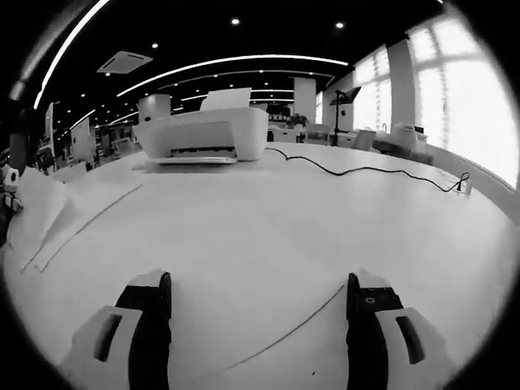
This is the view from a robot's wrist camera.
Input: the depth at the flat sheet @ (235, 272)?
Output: 12.3 cm
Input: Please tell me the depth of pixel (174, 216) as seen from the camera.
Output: 19.9 cm
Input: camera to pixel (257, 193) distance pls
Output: 26.8 cm
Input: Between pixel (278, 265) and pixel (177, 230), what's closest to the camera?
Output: Pixel (278, 265)
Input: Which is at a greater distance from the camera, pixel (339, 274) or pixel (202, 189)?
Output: Pixel (202, 189)
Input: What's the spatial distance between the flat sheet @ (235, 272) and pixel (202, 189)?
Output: 19.1 cm
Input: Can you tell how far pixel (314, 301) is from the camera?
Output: 9.6 cm
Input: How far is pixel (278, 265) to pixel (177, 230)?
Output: 11.4 cm
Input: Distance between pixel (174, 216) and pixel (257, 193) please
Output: 13.0 cm
